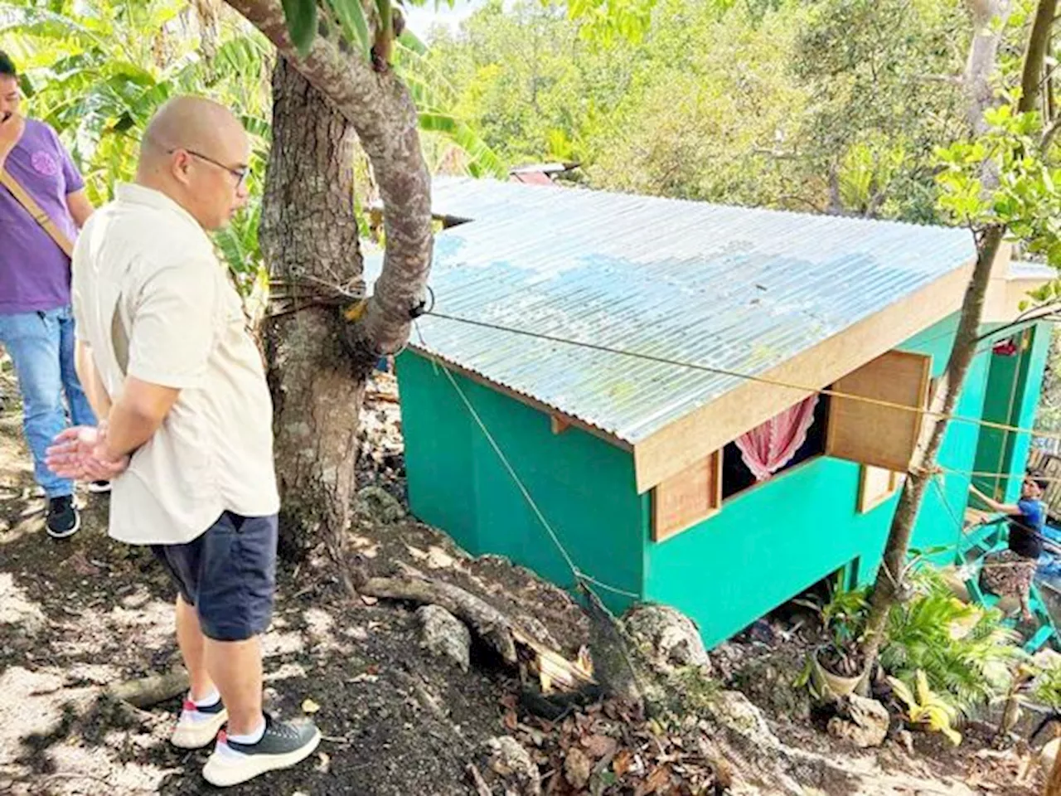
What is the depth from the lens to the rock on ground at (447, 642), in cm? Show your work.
Edge pixels: (416, 612), (471, 643)
Physical span across the line of sight ≈ 30.8 cm
Apparent span = √((471 - 416)² + (643 - 612)²) = 63 px
Focal length ≈ 800 px
Depth = focal length × physical span / apparent span = 800 × 30.8 / 63 = 391.1 cm
